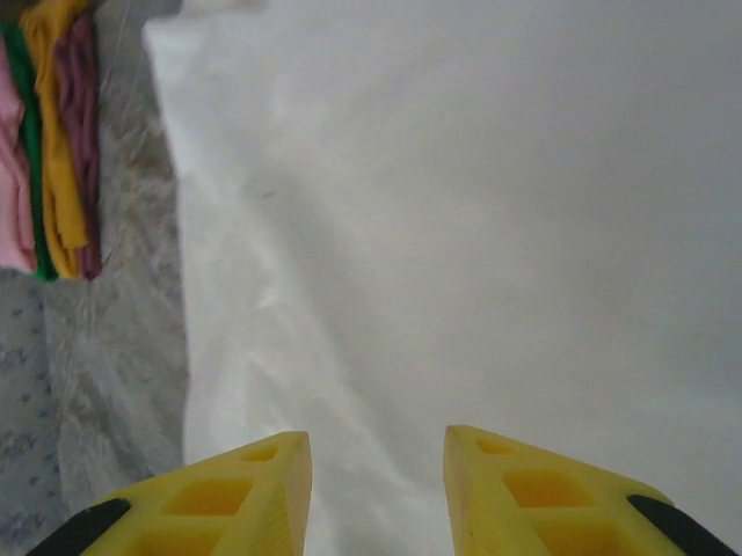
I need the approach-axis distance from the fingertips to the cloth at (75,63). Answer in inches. Approximately 12.3 inches.
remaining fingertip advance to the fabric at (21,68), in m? Approximately 0.304 metres.
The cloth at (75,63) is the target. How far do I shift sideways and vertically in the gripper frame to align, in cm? Left: 22.7 centimetres, up: 7.5 centimetres.
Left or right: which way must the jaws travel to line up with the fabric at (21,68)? Left.
